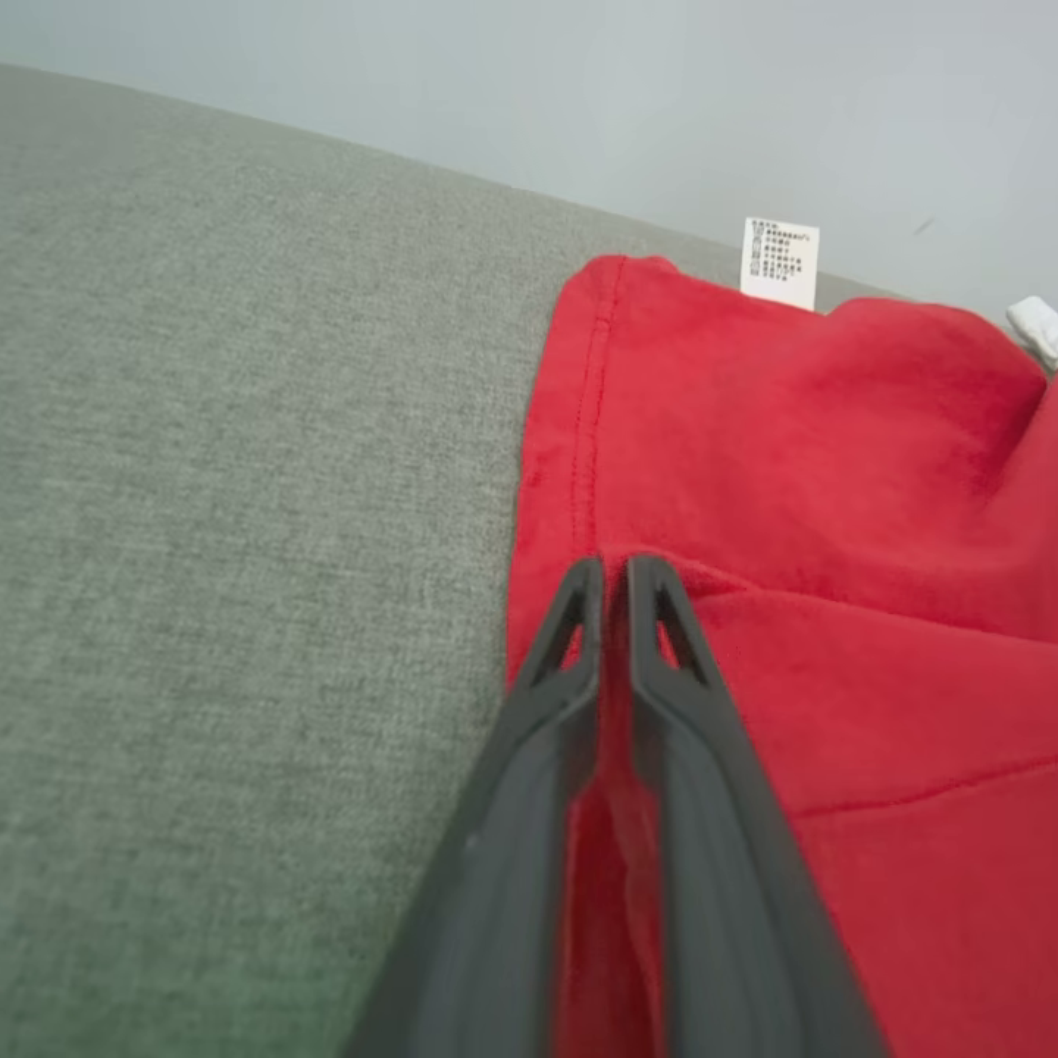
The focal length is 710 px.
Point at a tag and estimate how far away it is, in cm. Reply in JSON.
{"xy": [778, 244], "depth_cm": 22.1}
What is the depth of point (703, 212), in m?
0.479
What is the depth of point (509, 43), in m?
0.403
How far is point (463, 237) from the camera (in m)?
0.230
